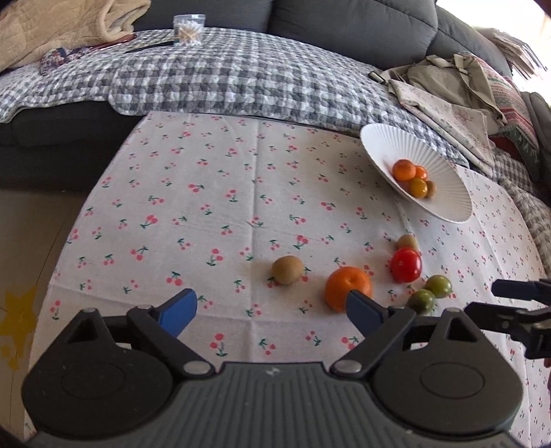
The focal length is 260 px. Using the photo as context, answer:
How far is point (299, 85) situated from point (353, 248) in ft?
0.979

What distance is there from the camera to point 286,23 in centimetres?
65.0

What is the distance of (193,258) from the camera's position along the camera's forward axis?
224 millimetres

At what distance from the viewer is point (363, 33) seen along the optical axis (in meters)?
0.630

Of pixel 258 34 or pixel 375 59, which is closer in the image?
pixel 258 34

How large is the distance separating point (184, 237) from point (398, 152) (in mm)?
365

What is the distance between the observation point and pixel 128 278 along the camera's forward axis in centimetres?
19.9

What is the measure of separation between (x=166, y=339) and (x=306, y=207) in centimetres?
24.0

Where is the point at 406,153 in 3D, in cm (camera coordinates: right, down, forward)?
(23.5, -13.6, 39.0)

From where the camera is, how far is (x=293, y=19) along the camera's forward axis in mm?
638

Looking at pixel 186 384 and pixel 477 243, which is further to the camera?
pixel 477 243

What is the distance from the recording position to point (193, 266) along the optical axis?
21.9 centimetres

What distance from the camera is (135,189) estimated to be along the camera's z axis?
25.7cm

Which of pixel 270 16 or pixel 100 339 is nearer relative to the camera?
pixel 100 339

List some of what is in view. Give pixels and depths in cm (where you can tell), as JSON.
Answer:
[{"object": "red tomato", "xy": [406, 264], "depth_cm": 23.6}, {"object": "floor", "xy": [21, 241]}, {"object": "white ribbed bowl", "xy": [382, 148], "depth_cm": 37.1}, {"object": "brown fruit", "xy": [288, 270], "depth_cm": 21.7}]

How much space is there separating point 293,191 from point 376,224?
0.108m

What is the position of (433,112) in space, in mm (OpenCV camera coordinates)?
(347, -257, 429)

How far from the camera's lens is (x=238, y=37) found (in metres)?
0.573
